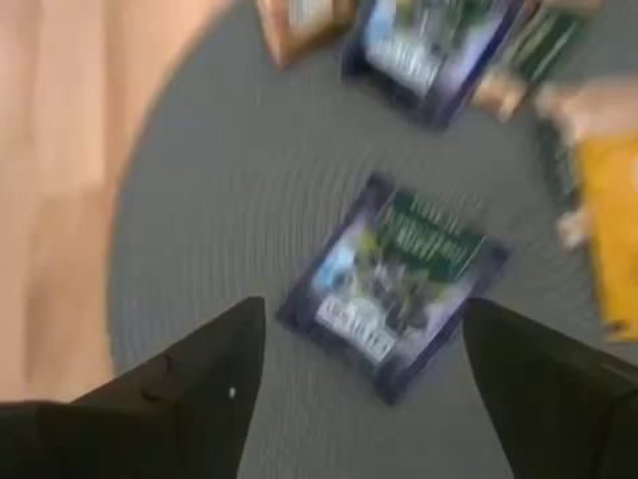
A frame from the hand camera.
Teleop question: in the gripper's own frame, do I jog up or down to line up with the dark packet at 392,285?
down
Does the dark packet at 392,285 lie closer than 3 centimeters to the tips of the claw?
no
